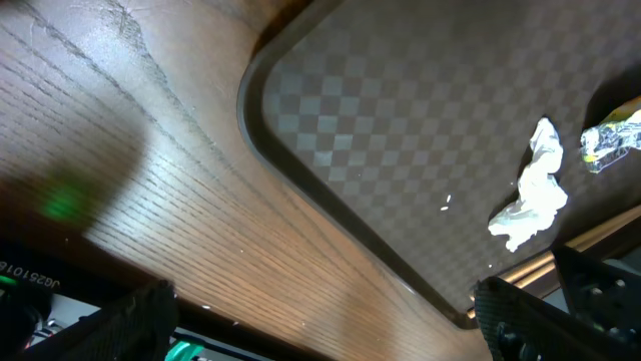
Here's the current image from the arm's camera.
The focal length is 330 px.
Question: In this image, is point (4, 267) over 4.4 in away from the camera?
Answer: Yes.

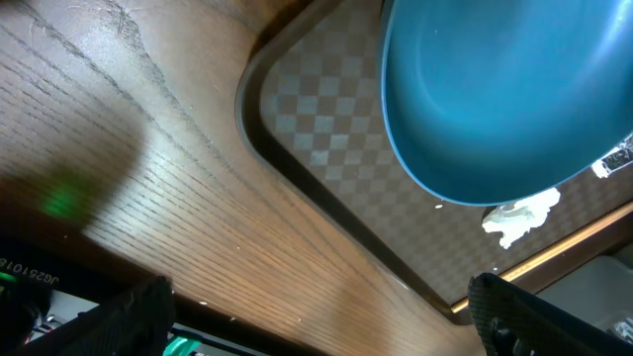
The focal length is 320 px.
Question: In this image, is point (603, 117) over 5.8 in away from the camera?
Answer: Yes.

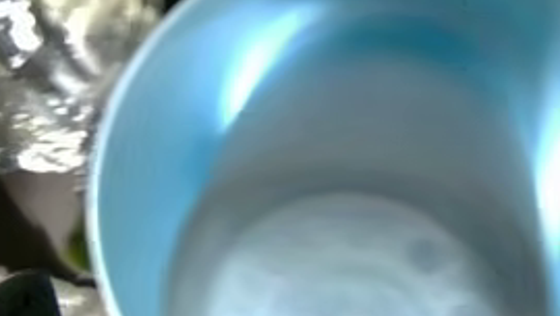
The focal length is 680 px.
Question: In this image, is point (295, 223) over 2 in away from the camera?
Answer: Yes.

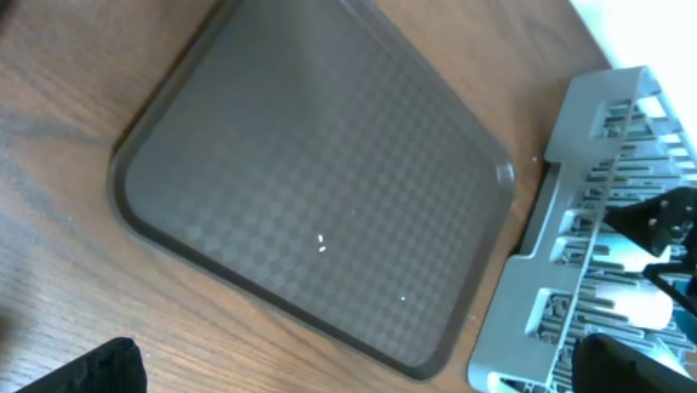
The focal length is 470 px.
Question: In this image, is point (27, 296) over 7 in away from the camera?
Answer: Yes.

